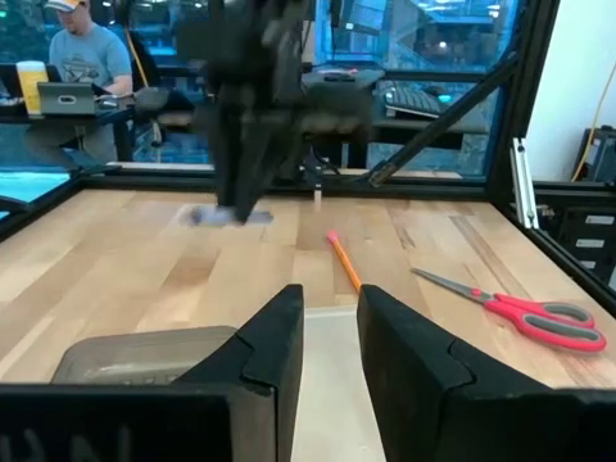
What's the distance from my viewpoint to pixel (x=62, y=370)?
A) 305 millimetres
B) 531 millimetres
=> A)
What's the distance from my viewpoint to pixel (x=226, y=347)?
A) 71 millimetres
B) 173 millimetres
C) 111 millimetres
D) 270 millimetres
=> A)
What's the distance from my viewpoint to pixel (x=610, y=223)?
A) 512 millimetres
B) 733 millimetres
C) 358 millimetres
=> B)
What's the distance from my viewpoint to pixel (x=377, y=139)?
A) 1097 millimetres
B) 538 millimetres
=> A)
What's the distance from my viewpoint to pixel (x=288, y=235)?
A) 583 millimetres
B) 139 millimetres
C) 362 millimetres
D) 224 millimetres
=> A)
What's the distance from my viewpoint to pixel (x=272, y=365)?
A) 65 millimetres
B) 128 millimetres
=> A)
